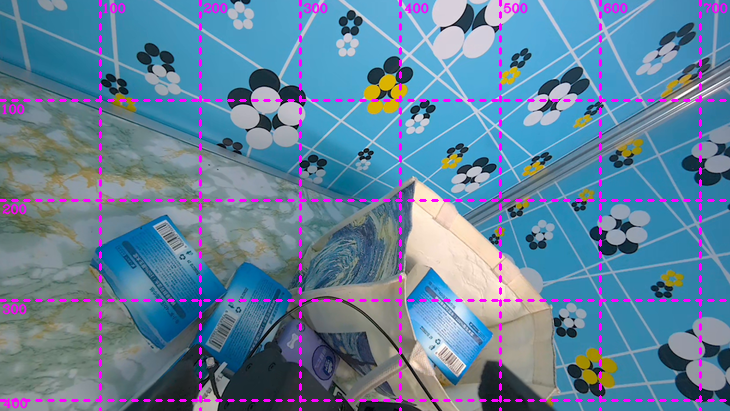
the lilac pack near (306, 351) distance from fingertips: 39.2 cm
